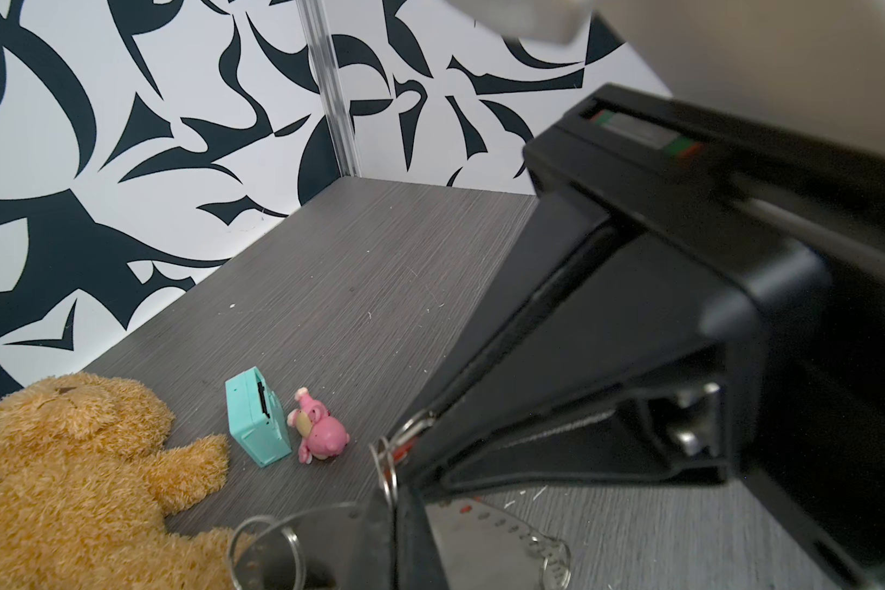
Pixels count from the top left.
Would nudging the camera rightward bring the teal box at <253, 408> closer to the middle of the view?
no
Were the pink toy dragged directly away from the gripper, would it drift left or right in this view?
left
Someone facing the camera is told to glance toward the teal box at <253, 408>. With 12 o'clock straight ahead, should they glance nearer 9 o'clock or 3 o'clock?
3 o'clock
